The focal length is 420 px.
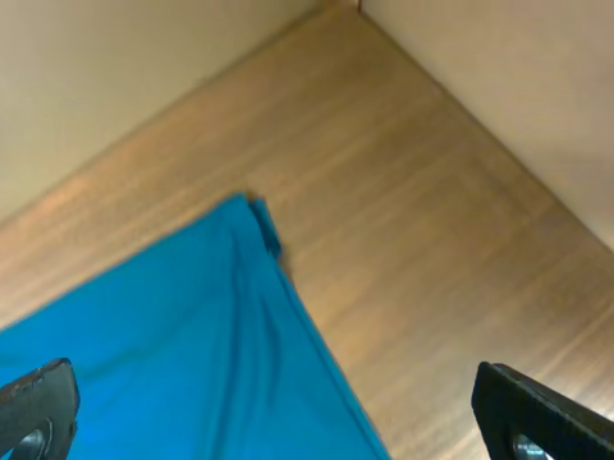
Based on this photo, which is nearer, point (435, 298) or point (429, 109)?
point (435, 298)

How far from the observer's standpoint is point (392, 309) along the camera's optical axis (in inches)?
18.13

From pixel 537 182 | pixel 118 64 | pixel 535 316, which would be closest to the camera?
pixel 118 64

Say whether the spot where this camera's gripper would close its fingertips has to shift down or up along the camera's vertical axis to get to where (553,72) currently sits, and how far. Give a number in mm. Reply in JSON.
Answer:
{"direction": "up", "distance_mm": 183}

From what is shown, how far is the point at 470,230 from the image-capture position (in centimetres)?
48.6

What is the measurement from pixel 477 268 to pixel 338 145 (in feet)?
0.712

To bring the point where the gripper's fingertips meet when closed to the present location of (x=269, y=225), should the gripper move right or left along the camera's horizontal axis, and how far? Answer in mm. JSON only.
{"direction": "left", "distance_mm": 39}

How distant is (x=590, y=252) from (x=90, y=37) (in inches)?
22.37

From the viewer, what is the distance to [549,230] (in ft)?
1.597

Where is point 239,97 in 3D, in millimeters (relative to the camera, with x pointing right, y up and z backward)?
(-88, 172, -535)

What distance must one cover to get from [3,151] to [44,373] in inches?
16.93

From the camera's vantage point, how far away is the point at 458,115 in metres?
0.529

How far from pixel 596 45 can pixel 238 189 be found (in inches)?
14.51

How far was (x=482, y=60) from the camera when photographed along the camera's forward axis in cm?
46.1

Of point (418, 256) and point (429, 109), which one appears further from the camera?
point (429, 109)

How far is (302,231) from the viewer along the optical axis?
0.485 m

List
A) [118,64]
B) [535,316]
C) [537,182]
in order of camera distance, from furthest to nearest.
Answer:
[537,182] → [535,316] → [118,64]

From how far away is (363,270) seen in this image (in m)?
0.472

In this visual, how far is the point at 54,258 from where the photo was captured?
474 millimetres

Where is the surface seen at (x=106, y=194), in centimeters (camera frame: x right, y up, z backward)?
(-24.7, 4.3, -49.6)

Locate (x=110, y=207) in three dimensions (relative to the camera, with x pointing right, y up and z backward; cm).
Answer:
(-24.0, 2.7, -49.2)

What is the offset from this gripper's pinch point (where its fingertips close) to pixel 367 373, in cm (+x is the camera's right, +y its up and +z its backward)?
(6.9, -11.7, -34.7)

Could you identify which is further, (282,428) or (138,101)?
(138,101)

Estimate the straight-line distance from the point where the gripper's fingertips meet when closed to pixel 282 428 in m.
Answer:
0.373

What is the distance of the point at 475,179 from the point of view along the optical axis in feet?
1.655

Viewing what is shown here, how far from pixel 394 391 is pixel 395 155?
271 mm

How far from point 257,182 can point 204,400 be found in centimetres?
25.4
